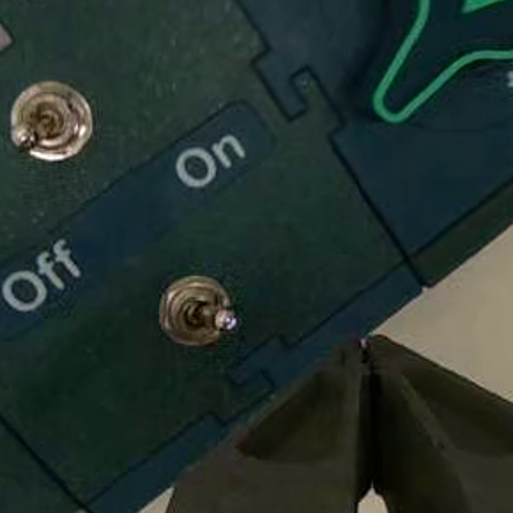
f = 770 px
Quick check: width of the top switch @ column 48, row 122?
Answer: around 1.9cm
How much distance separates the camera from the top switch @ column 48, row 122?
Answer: around 18.5cm
